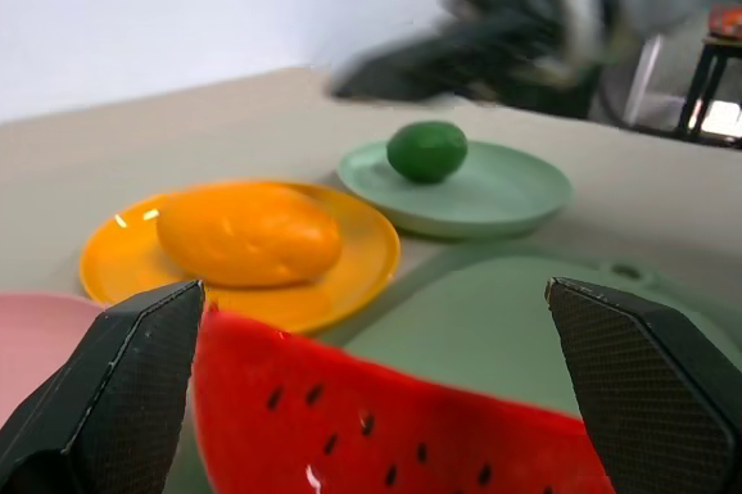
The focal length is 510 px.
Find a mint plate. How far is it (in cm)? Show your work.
Location: (497, 202)
Opposite edges: (347, 189), (569, 181)
Apparent size = √((569 - 347)² + (189 - 181)²) = 222 px
True size ≈ 18.3 cm
Depth = focal length × true size / apparent size = 510 × 18.3 / 222 = 42.0 cm
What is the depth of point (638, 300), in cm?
8.1
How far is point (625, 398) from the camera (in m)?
0.08
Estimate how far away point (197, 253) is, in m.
0.29
